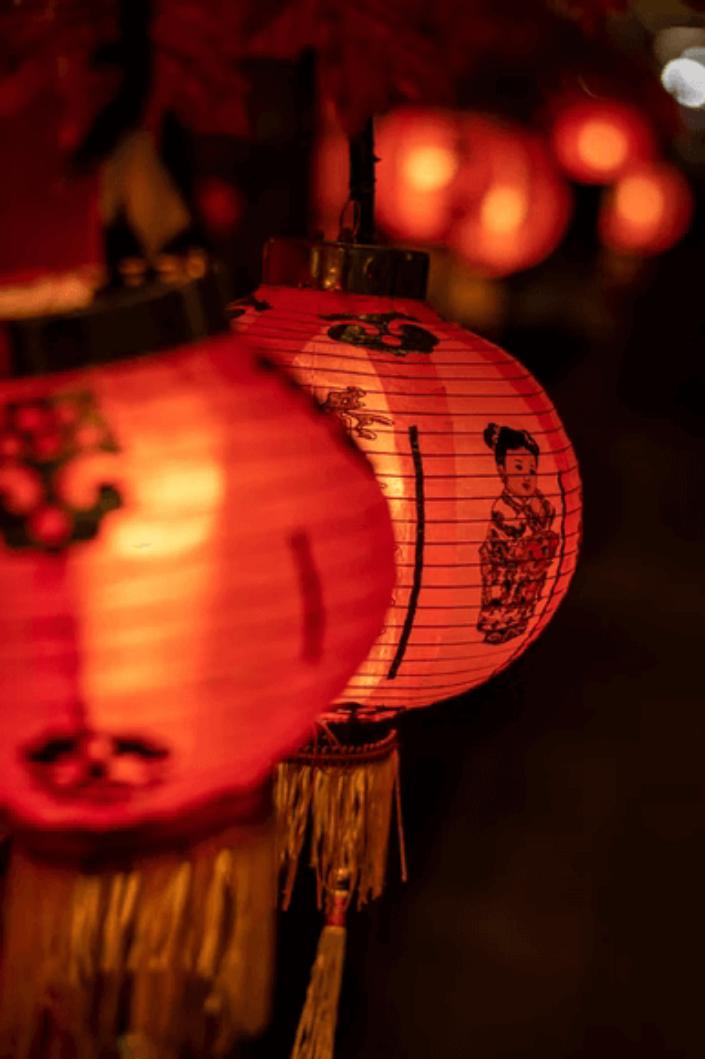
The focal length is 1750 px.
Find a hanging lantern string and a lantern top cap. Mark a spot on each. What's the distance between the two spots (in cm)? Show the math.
Hanging lantern string: pixel (361, 188), depth: about 109.1 cm
Lantern top cap: pixel (347, 268), depth: about 102.5 cm
Offset across the image: about 6.1 cm
Depth offset = 109.1 - 102.5 = 6.6 cm
Distance = sqrt(offset across the image^2 + depth offset^2) = sqrt(6.1^2 + 6.6^2) = 9.0 cm
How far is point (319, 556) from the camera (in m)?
0.790
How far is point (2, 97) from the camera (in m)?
1.130
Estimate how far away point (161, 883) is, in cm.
87.5
